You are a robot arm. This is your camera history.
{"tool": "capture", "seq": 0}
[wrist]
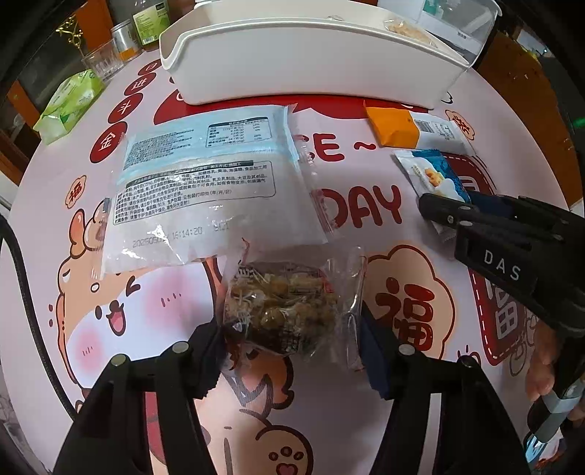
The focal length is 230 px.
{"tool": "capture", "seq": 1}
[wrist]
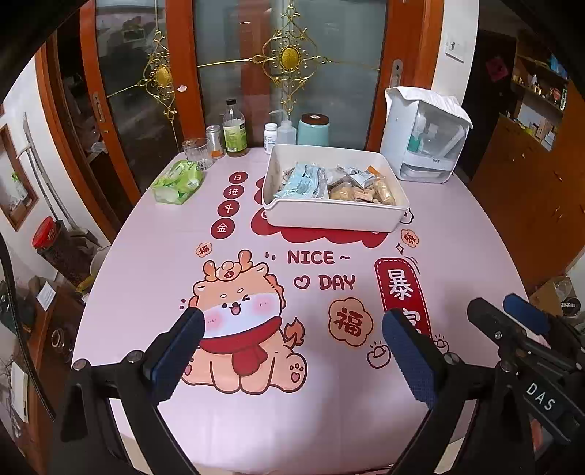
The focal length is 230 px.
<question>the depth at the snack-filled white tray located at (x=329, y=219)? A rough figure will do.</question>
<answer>About 46 centimeters.</answer>
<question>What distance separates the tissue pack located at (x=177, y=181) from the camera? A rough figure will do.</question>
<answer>About 54 centimeters.</answer>
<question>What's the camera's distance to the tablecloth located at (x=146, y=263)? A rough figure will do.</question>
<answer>About 42 centimeters.</answer>
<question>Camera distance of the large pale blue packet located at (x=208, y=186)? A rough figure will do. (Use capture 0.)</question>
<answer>About 11 centimeters.</answer>
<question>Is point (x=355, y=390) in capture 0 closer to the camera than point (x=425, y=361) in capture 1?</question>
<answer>No.</answer>
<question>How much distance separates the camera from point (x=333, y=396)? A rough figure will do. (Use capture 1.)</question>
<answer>About 28 centimeters.</answer>
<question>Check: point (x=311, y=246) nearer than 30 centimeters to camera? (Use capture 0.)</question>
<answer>Yes.</answer>
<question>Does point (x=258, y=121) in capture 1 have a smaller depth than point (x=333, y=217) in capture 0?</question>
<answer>No.</answer>
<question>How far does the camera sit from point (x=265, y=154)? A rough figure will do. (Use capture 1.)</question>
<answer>About 71 centimeters.</answer>
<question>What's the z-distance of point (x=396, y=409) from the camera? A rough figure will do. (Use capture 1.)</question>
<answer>About 26 centimeters.</answer>
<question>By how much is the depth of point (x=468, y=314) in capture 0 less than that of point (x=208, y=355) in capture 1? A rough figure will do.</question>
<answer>19 centimeters.</answer>
